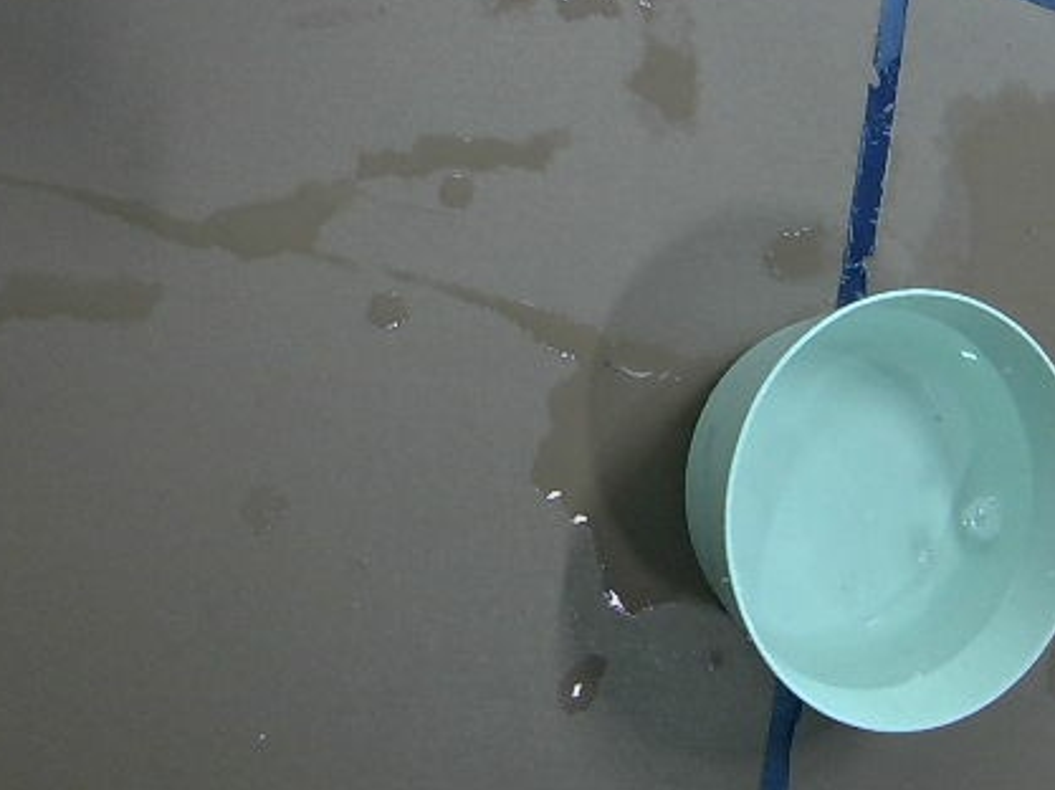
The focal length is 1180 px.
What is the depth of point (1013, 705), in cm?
38.3
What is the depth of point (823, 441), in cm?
35.1
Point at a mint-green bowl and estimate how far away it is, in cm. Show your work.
Position in the image: (889, 472)
Edge pixels: (826, 316), (971, 713)
Size in the image = sqrt((971 - 826)^2 + (713 - 316)^2) = 423 px
Real size ≈ 11.6 cm
Distance = focal length * real size / size in the image = 1180 * 11.6 / 423 = 32.4 cm
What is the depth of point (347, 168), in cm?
31.5
